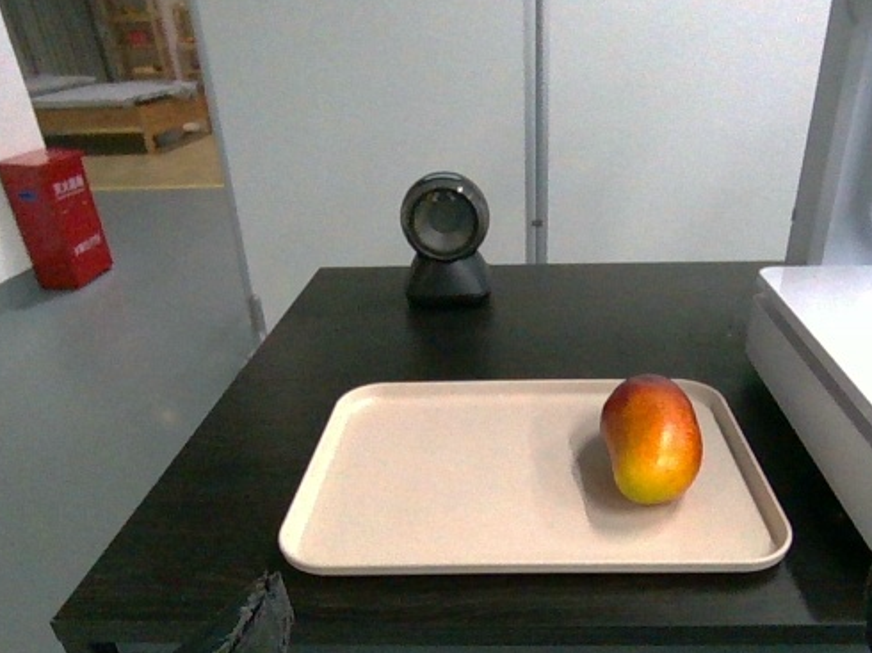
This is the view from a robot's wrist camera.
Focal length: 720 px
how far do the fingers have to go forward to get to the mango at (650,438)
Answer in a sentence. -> I'd say 29.6 cm.
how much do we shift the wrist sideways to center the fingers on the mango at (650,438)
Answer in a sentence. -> It comes to 7.9 cm to the right.
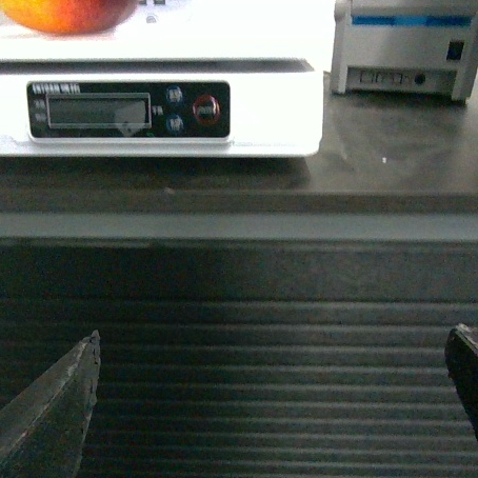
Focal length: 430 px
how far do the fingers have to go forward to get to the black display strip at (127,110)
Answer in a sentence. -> I'd say 20.9 cm.
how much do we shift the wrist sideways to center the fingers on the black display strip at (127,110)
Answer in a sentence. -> It comes to 7.8 cm to the left.
